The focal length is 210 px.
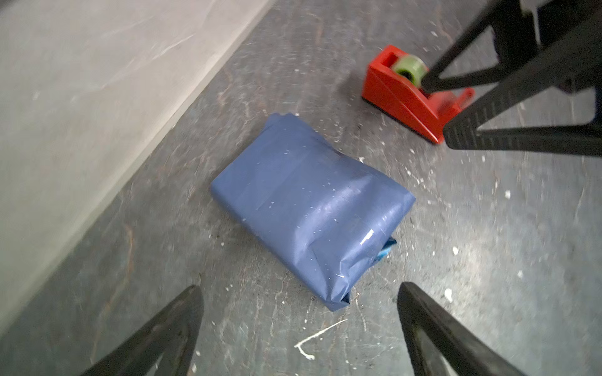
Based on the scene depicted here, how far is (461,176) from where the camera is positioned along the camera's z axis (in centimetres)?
31.1

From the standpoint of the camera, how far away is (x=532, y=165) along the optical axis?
307mm

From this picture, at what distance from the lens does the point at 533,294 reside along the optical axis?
0.25m

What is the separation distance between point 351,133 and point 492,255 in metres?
0.25

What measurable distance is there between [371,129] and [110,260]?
45.3 cm

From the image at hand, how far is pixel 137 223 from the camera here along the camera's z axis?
0.34 meters

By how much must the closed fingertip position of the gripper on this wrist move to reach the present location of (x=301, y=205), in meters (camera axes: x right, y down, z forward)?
(0.001, -0.024, 0.139)

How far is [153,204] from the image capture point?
1.133 feet

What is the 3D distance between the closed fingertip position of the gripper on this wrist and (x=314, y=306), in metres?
0.20

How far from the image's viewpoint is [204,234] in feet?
1.04

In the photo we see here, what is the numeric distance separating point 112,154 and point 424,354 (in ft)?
1.67

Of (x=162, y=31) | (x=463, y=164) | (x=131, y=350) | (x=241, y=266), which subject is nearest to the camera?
(x=131, y=350)

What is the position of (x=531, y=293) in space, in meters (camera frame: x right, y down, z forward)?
(0.275, 0.126, 0.250)

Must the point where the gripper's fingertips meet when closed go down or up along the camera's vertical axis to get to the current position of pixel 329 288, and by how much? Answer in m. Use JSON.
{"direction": "down", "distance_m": 0.046}

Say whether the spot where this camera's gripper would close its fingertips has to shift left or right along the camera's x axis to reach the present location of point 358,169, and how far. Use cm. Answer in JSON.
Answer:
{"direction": "right", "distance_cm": 6.8}

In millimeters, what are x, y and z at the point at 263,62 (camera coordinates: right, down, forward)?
(-78, -235, 449)

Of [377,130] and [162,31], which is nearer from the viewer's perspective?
[377,130]

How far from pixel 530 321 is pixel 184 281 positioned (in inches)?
16.87

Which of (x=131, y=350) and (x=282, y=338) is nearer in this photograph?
(x=131, y=350)

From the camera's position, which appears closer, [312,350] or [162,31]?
[312,350]

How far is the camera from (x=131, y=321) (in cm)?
28.2

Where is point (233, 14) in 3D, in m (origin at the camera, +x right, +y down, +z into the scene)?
(-0.155, -0.359, 0.487)

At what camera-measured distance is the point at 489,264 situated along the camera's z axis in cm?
26.5

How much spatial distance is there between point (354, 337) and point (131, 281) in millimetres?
314

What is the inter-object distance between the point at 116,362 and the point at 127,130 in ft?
1.49

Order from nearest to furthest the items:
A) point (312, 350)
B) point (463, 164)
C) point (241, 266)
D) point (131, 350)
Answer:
point (131, 350), point (312, 350), point (241, 266), point (463, 164)

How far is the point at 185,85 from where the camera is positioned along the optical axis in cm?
45.2
